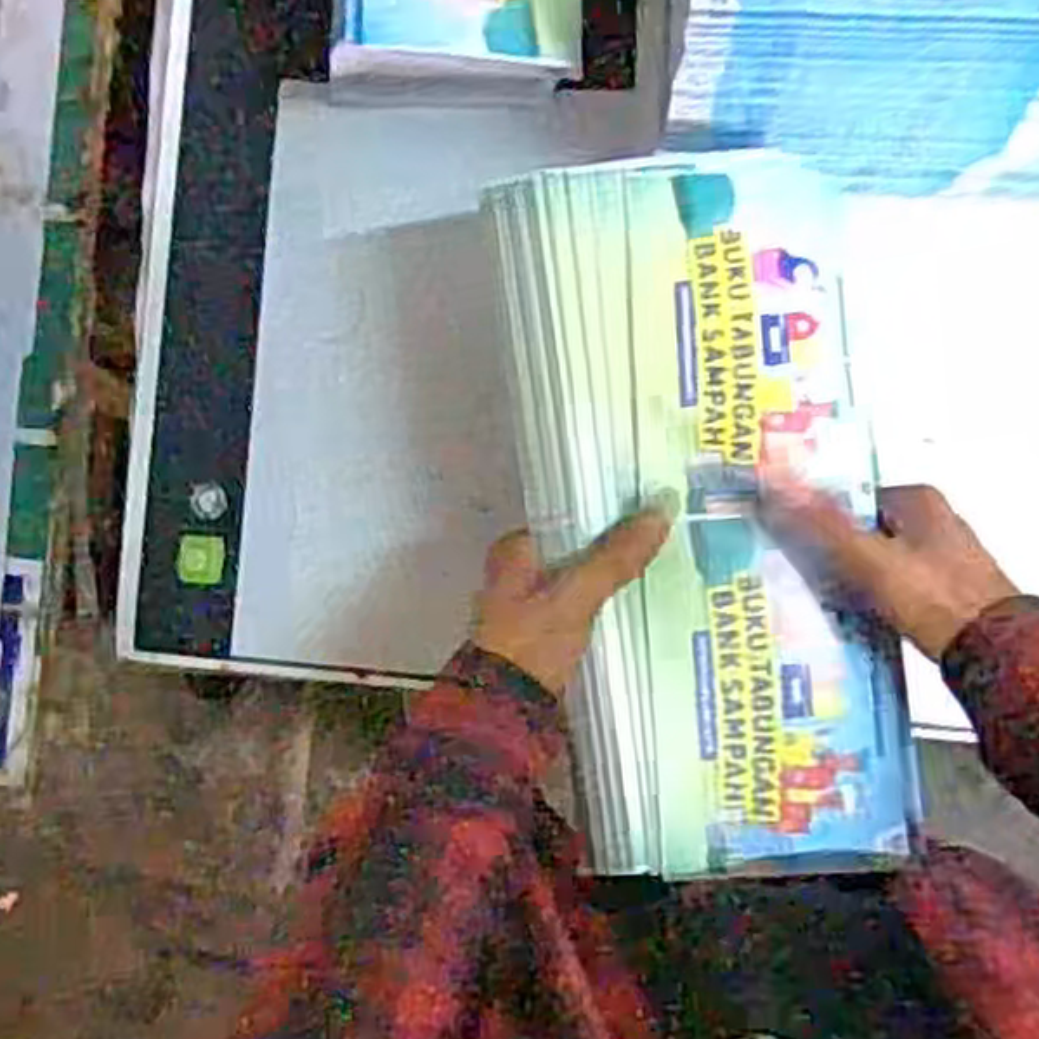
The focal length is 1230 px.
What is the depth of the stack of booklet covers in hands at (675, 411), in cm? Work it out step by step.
Endpoints: (652, 156), (752, 872)
Actual size ~ 32.0 cm
Apparent size = sqrt((752 - 652)**2 + (872 - 156)**2) = 723 px
Distance from the camera = focal length * actual size / apparent size = 1230 * 32.0 / 723 = 54.4 cm
